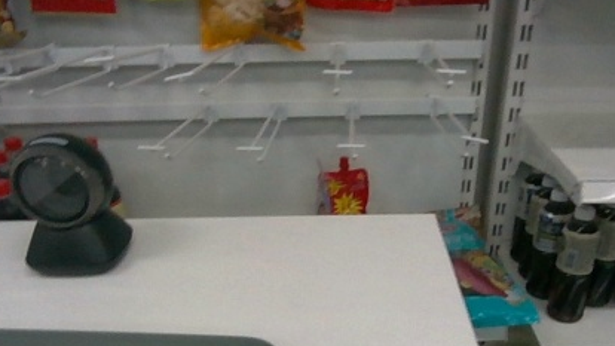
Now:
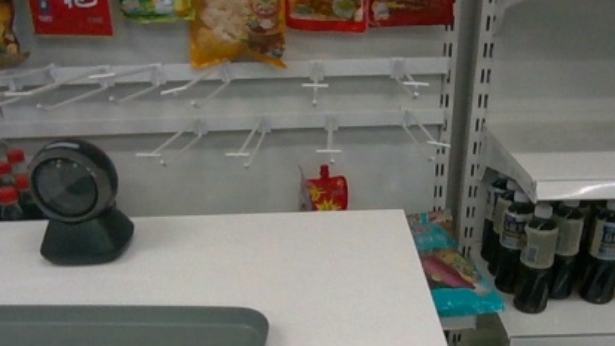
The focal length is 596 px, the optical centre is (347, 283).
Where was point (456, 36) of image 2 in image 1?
[492, 16]
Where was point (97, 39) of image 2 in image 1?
[99, 17]
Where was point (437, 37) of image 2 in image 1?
[471, 18]
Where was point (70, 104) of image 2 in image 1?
[71, 88]
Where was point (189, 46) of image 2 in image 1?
[199, 26]
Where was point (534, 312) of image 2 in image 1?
[569, 321]
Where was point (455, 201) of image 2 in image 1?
[484, 196]
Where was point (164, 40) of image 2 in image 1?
[172, 19]
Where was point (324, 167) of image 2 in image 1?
[344, 158]
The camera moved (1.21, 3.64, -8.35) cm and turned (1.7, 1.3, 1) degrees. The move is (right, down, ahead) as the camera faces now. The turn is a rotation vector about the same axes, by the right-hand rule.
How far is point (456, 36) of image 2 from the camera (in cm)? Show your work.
Match in image 1: (492, 16)
Lens distortion: small
With the camera's turn undone = (492, 16) rotated by (-1.7, -1.3, -1) degrees = (472, 36)
Parallax in x = 472 - 456 = 16 px
Pixels from centre = 472 - 347 = 125 px
Depth = (focal length * move right - pixels from centre * move ahead) / parallax = (596 * 1.21 - 125 * (-8.35)) / 16 = (721.16 - (-1043.75)) / 16 = 1764.91 / 16 = 110.3 cm
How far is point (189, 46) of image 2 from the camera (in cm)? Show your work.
Match in image 1: (199, 26)
Lens distortion: small
With the camera's turn undone = (199, 26) rotated by (-1.7, -1.3, -1) degrees = (182, 48)
Parallax in x = 182 - 189 = -7 px, too small to triangulate
Estimated depth: about 109.0 cm
